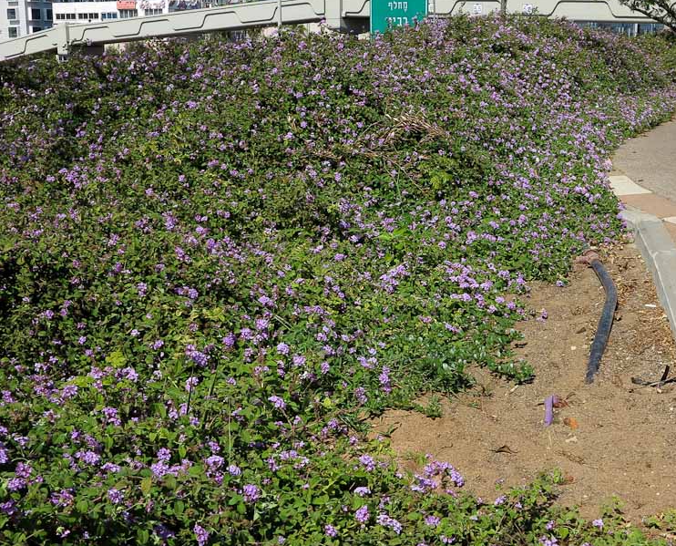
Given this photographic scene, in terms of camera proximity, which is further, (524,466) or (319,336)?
(319,336)

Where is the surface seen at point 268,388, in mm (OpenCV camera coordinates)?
(-336, 560, 4259)

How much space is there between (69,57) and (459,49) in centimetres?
539

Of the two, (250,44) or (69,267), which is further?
(250,44)

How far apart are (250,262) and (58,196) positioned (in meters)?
1.77

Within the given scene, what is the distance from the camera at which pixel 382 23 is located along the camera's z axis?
633 inches

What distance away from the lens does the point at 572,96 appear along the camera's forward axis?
42.2 ft

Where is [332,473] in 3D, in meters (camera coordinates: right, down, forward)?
(-0.02, 0.83, 3.65)

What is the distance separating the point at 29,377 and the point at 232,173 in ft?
9.50

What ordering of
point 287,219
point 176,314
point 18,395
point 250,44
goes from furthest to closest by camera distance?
point 250,44 → point 287,219 → point 176,314 → point 18,395

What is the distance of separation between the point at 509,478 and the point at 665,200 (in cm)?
515

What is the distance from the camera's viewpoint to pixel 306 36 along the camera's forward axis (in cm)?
977

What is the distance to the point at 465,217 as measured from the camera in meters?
7.12

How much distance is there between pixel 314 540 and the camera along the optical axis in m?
3.23

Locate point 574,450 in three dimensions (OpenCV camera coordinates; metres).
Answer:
(1.13, 0.85, 4.14)

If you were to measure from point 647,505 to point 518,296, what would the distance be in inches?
98.5

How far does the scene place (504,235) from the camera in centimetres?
686

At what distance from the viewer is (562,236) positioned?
689 centimetres

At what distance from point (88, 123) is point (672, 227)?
5.09 metres

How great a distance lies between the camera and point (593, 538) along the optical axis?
3.36m

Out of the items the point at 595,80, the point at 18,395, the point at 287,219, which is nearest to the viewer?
the point at 18,395

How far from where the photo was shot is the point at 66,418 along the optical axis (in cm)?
364

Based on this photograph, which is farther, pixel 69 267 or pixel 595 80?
pixel 595 80
